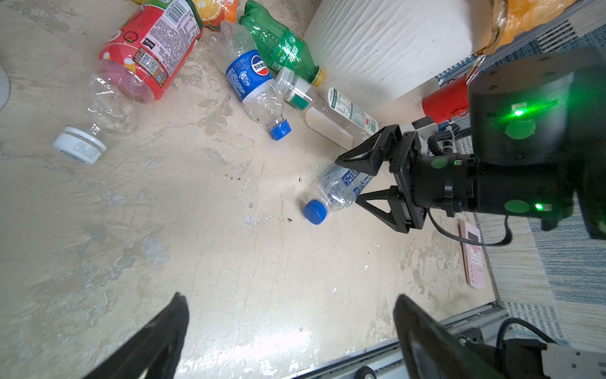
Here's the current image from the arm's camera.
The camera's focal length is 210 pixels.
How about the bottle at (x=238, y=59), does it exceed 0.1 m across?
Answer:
no
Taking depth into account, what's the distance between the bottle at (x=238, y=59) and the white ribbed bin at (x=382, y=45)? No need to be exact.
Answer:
0.21 m
